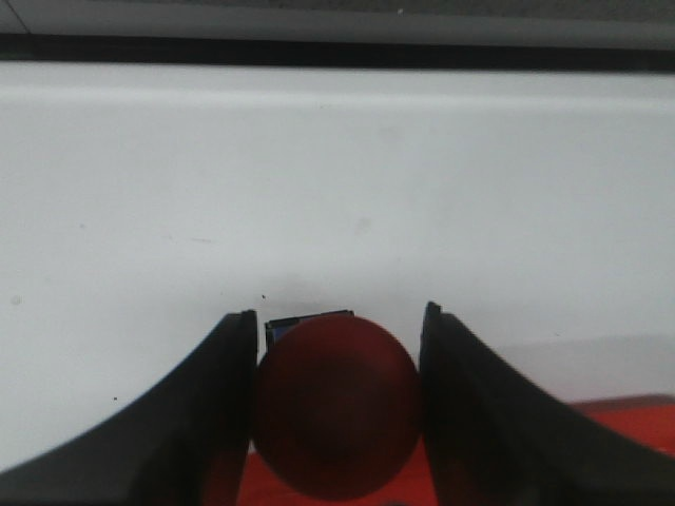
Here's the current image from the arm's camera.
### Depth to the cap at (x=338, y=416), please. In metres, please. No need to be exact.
It's roughly 0.10 m from the lens.

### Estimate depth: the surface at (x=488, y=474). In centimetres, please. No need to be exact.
It's 8 cm away.

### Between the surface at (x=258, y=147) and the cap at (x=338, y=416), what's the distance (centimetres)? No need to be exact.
Around 19 cm, point to point.

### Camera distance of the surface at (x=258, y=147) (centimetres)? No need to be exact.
Approximately 27 cm.

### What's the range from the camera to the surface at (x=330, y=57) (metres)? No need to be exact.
Roughly 0.28 m.

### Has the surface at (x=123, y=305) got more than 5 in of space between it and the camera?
yes

